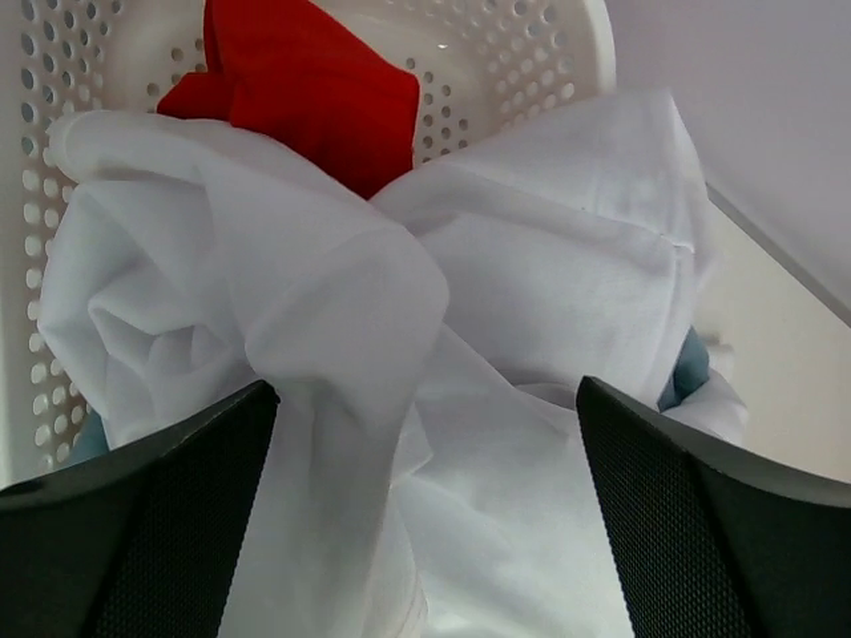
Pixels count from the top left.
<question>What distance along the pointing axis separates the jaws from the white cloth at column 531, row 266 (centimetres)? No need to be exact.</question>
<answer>4 centimeters</answer>
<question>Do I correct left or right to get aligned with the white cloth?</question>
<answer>right</answer>
